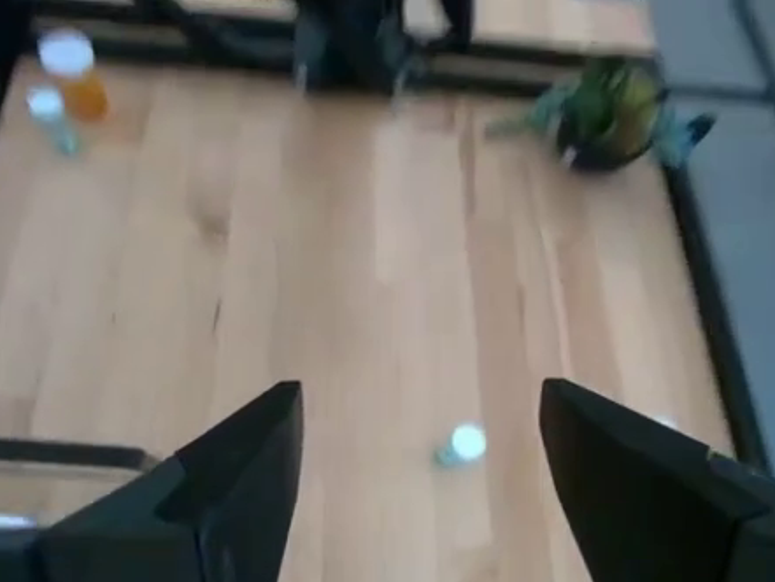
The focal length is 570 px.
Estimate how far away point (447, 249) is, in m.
0.575
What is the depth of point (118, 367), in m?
0.484
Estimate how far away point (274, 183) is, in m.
0.579
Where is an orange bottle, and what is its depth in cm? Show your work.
Pixel: (63, 44)
Edges: (55, 81), (96, 69)
Size in pixels = √((96 − 55)² + (81 − 69)²) = 43 px
Actual size ≈ 3.8 cm
Depth = focal length × actual size / size in pixels = 570 × 3.8 / 43 = 50.4 cm
